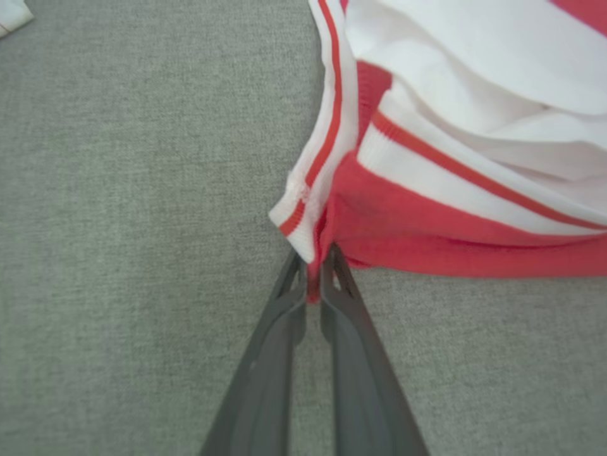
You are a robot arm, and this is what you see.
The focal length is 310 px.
In the actual world, the point at (x=234, y=268) is how far from the point at (x=167, y=92)? Answer: 73mm
In this picture, how far from the camera is the point at (x=234, y=268)? Answer: 102mm
Could you work out the distance between the point at (x=481, y=292) and the point at (x=177, y=396)? Answer: 105mm
How far away does the point at (x=152, y=360) sit from the point where this was shot? Answer: 96mm
depth from camera for the point at (x=177, y=396) Answer: 94mm
Compute the norm of the vector from the point at (x=311, y=116) to the point at (x=36, y=430). Answer: 135mm
Estimate the distance between the camera and the point at (x=311, y=116). Answer: 116mm
